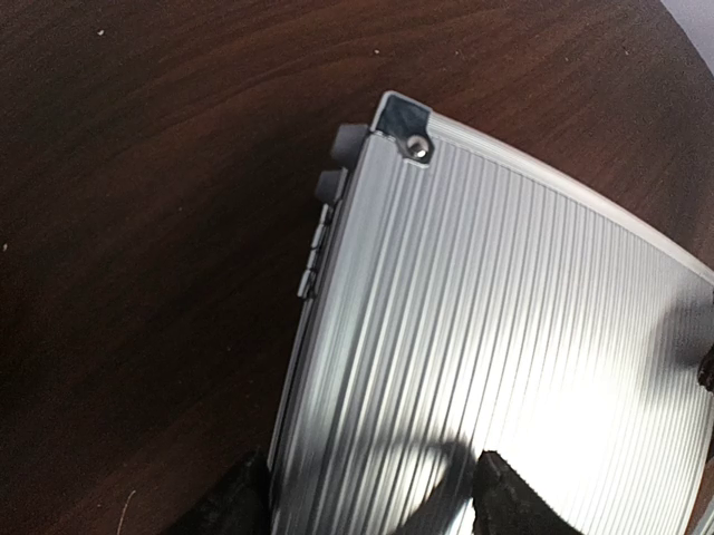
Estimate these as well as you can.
### camera distance: the point at (526, 424) less than the point at (67, 281)? Return a boolean.
True

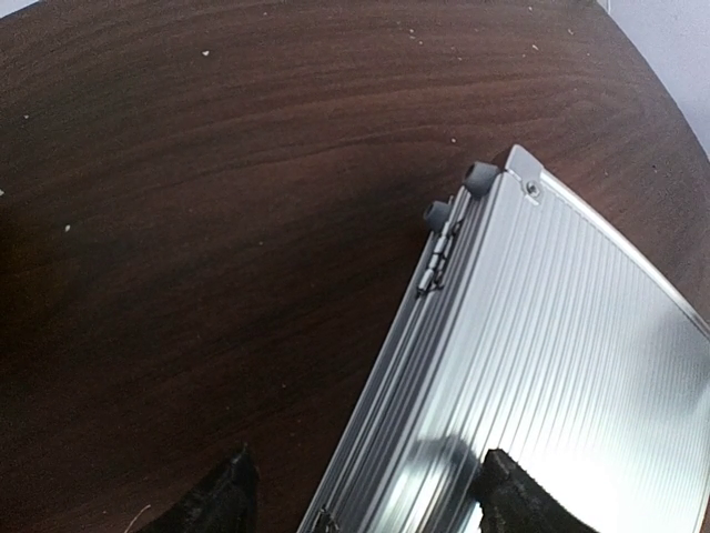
### camera distance: the point at (208, 240) less than the point at (545, 290)? Return a boolean.
False

